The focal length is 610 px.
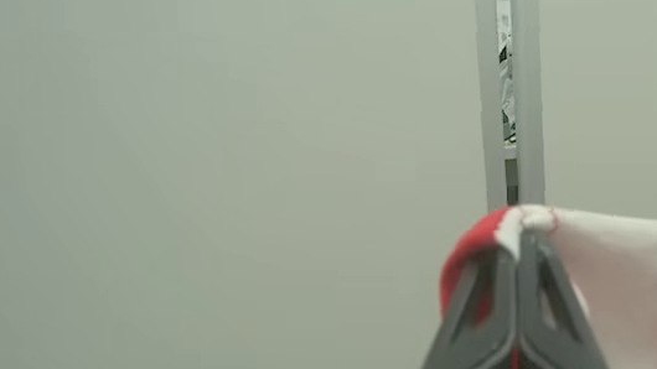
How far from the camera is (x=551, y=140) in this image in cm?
81.3

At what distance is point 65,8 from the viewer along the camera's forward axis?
746 millimetres

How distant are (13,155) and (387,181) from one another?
16.01 inches

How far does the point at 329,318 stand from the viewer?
794 millimetres

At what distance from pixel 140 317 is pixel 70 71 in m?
0.285

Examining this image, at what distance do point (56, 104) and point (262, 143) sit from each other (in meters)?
0.215

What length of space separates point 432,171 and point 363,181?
0.296 feet

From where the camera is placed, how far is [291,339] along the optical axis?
79.2 centimetres

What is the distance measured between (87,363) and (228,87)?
35.9 centimetres

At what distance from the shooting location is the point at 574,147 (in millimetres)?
816

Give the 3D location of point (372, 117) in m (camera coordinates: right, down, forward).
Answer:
(0.057, -0.086, 0.783)

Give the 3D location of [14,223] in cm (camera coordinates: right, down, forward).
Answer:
(-33.1, 4.4, 75.6)

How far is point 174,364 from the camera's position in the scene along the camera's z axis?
2.565ft

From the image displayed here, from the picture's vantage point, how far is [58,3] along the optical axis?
74.5cm

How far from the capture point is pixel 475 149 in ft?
2.613

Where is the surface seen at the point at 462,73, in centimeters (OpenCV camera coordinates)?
(17.5, -14.8, 79.0)

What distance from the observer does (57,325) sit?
0.767 meters

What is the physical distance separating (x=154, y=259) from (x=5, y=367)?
0.195 meters
